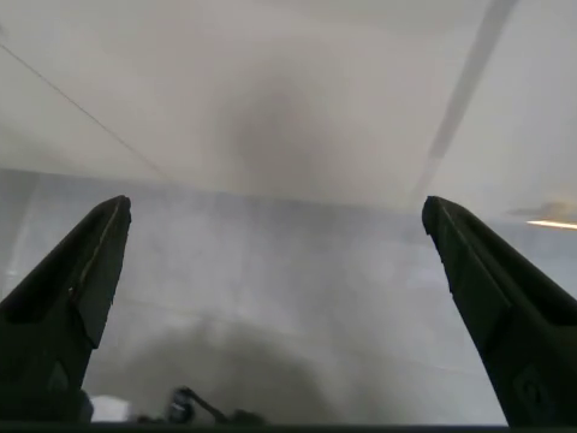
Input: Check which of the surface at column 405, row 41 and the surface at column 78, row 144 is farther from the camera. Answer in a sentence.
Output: The surface at column 78, row 144 is deeper.
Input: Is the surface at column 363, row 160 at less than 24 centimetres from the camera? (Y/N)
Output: N
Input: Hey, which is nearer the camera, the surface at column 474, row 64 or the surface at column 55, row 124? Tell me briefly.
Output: The surface at column 474, row 64, it seems.
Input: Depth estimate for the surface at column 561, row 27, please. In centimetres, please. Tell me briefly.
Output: About 25.0 centimetres from the camera.
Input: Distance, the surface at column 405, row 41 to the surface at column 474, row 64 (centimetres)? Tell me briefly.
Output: Close to 5.4 centimetres.
